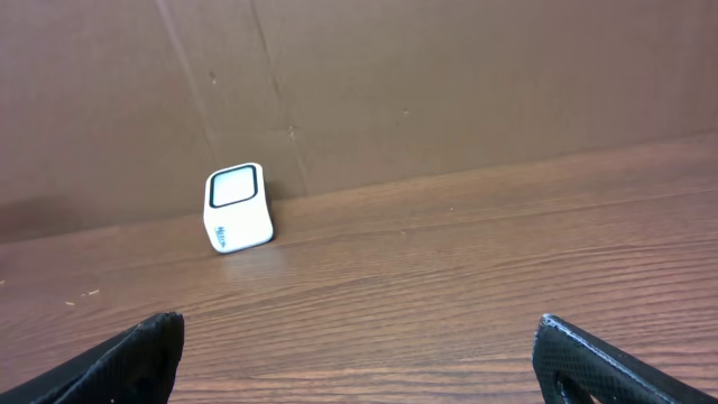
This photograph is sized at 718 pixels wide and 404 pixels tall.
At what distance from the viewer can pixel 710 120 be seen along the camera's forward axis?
56.2 cm

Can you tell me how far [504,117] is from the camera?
58.1 cm

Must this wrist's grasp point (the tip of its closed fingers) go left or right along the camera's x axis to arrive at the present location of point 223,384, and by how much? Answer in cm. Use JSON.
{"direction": "left", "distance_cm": 11.7}

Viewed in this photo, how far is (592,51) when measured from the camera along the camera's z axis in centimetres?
53.0

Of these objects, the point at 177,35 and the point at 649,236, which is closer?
the point at 649,236

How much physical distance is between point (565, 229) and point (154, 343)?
446 millimetres

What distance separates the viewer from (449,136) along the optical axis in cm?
60.2

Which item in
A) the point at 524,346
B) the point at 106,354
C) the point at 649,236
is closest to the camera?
the point at 106,354

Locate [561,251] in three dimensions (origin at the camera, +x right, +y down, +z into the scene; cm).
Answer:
(22.1, 5.5, 38.8)

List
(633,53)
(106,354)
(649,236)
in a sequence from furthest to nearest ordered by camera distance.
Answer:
1. (633,53)
2. (649,236)
3. (106,354)

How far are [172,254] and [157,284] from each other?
7.9 cm

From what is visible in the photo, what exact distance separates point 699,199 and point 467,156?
0.297 m

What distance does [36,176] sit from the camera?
0.713m

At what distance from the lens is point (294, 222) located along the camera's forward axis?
0.578m

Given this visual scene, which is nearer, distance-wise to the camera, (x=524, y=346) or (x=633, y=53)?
(x=524, y=346)

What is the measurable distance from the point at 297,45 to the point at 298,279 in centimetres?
35.7

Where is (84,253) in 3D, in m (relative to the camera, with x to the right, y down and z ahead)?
(-0.483, 0.094, 0.643)

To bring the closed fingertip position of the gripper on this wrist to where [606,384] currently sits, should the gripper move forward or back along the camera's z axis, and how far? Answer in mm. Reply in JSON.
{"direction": "back", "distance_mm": 27}

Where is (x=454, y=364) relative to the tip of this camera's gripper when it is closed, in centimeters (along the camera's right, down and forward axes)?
(8.1, 9.8, 19.9)

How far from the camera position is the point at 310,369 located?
0.318m

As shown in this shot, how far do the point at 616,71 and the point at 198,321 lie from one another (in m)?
0.670

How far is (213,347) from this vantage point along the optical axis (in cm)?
36.6

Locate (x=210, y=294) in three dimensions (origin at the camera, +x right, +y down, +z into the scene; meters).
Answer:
(-0.180, 0.117, 0.450)

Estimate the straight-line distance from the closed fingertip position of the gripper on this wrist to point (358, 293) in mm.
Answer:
308

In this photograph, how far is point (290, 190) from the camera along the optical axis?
673 millimetres

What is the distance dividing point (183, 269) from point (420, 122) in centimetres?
42.5

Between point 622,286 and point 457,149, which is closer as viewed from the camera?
point 622,286
